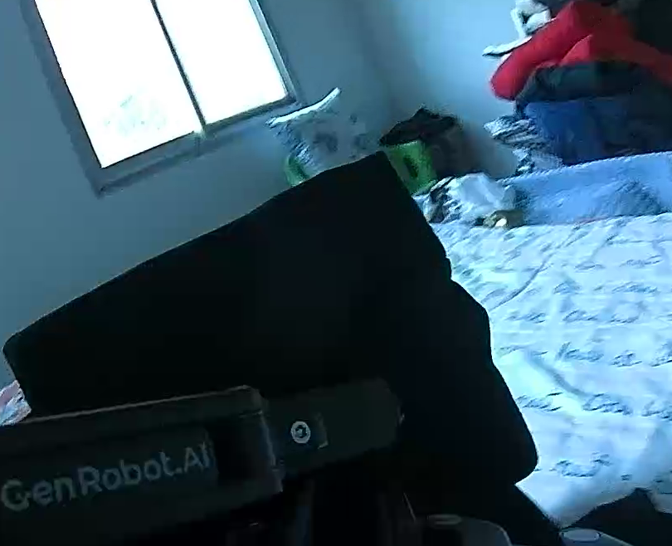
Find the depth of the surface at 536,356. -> 0.50 m.
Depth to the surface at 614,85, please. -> 1.67 m.
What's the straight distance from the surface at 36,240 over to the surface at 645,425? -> 2.40 m.
